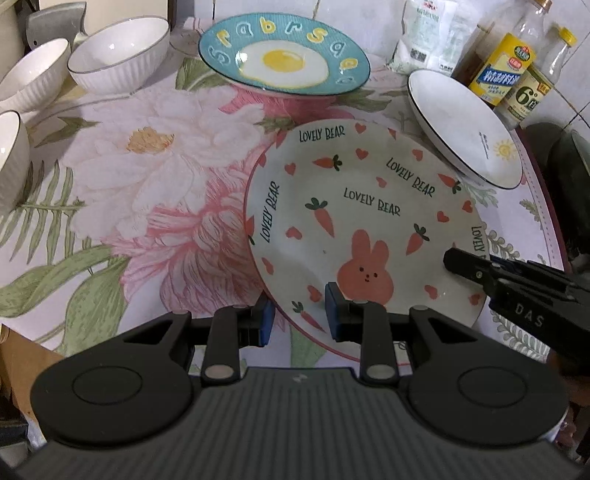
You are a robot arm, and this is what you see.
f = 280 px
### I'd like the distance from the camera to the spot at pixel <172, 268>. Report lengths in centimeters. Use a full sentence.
From the viewpoint of this photo, the spot at pixel <172, 268> is 17.9 cm away.

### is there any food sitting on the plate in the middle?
no, it's empty

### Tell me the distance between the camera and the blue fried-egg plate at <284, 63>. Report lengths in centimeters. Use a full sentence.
The distance between the camera and the blue fried-egg plate at <284, 63> comes out to 28.6 cm.

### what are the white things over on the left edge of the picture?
white ribbed bowls

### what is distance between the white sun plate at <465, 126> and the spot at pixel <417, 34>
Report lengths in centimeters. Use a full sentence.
The Euclidean distance from the white sun plate at <465, 126> to the spot at pixel <417, 34> measures 15.0 cm.

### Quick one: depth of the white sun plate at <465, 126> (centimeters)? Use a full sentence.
Seen from the camera, the white sun plate at <465, 126> lies at a depth of 33.3 cm.

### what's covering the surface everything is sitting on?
a floral tablecloth

